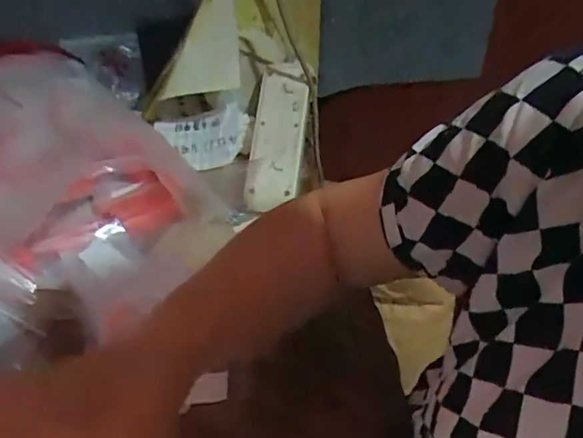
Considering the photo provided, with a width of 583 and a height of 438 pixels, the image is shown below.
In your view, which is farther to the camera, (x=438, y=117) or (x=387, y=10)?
(x=438, y=117)

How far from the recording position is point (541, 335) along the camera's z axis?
0.904ft

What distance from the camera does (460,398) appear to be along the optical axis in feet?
1.07

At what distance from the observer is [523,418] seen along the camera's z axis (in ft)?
0.89

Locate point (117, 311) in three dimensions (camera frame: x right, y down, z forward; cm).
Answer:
(-17.0, 9.1, 52.5)

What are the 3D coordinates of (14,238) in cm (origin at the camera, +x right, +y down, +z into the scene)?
(-28.2, 1.9, 54.4)

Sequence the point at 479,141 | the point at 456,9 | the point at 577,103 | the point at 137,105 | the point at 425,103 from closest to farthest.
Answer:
the point at 577,103 < the point at 479,141 < the point at 137,105 < the point at 456,9 < the point at 425,103

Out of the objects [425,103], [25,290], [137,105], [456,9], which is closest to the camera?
[25,290]

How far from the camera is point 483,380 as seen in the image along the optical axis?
309mm

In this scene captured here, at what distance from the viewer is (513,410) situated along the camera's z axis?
281mm

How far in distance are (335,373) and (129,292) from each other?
0.756 ft

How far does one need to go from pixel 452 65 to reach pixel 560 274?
27.62 inches

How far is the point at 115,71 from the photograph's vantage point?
725 millimetres

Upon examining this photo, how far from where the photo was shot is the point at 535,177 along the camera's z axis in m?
0.27

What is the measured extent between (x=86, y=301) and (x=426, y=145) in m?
0.36

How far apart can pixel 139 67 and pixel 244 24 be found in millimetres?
157

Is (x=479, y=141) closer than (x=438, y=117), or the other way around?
(x=479, y=141)

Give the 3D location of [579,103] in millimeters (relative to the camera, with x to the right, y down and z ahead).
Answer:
(141, -56, 260)

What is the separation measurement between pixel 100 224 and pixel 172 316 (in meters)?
0.25

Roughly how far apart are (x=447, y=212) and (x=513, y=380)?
9.9 cm

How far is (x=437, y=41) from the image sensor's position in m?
0.84

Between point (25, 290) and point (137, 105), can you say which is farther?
point (137, 105)

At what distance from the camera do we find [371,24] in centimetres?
76.1
